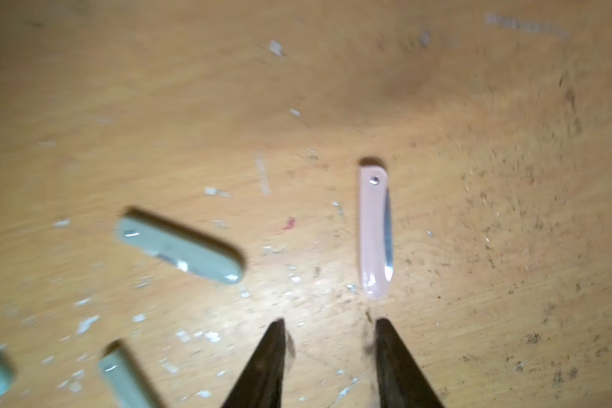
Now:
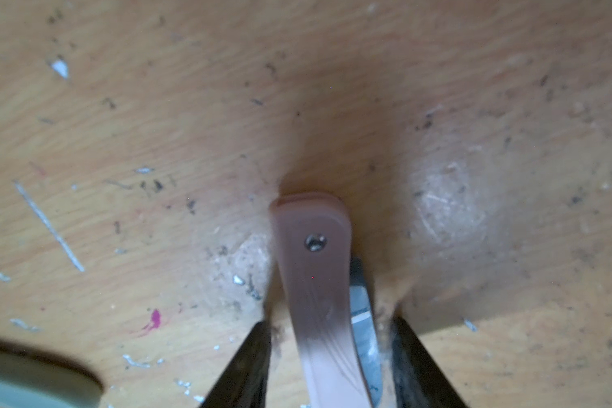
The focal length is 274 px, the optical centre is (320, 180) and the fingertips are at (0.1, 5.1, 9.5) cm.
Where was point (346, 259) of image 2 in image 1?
[384, 189]
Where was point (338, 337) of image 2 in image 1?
[376, 226]
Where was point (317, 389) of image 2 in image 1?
[365, 256]
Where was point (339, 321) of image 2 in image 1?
[378, 216]
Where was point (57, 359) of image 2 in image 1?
[230, 246]
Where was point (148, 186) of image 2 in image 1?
[311, 158]
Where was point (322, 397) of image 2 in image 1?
[367, 261]
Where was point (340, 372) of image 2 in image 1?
[376, 246]
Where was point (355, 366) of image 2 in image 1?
[382, 239]
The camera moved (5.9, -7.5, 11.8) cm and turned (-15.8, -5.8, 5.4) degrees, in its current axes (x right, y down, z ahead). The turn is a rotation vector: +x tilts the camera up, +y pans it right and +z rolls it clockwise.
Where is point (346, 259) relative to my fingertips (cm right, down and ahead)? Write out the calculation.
Match in image 1: (384, 189)
Lens distortion: small
With the camera's turn undone = (384, 189) rotated by (15.8, 5.8, -5.4) degrees = (414, 103)
Parallax in y = 103 - 259 = -156 px
Pixels from centre = 103 - 180 = -77 px
Depth = (focal length * move down - pixels from centre * move ahead) / parallax = (274 * (-7.5) - (-77) * 11.8) / (-156) = (-2055 - (-908.6)) / (-156) = -1146.4 / (-156) = 7.3 cm
Right of the camera = (x - centre x) * depth / focal length = (346 - 320) * 7.3 / 274 = 0.7 cm
Down from the camera = (y - centre y) * depth / focal length = (259 - 180) * 7.3 / 274 = 2.1 cm
From the fingertips = (right, down, depth) - fingertips = (0.7, 2.1, 7.3) - (0.1, 5.1, 9.5) = (0.6, -3.0, -2.2) cm
Between the fingers? no
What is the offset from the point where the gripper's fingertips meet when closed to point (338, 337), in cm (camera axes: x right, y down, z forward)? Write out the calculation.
Match in image 1: (376, 226)
Lens distortion: small
With the camera's turn undone = (376, 226) rotated by (15.8, 5.8, -5.4) degrees = (406, 143)
Parallax in y = 143 - 337 = -194 px
Pixels from centre = 143 - 180 = -37 px
Depth = (focal length * move down - pixels from centre * move ahead) / parallax = (274 * (-7.5) - (-37) * 11.8) / (-194) = (-2055 - (-436.6)) / (-194) = -1618.4 / (-194) = 8.3 cm
Right of the camera: about 0.5 cm
Down from the camera: about 4.5 cm
From the fingertips = (right, down, depth) - fingertips = (0.5, 4.5, 8.3) - (0.1, 5.1, 9.5) = (0.4, -0.6, -1.2) cm
Between the fingers? maybe
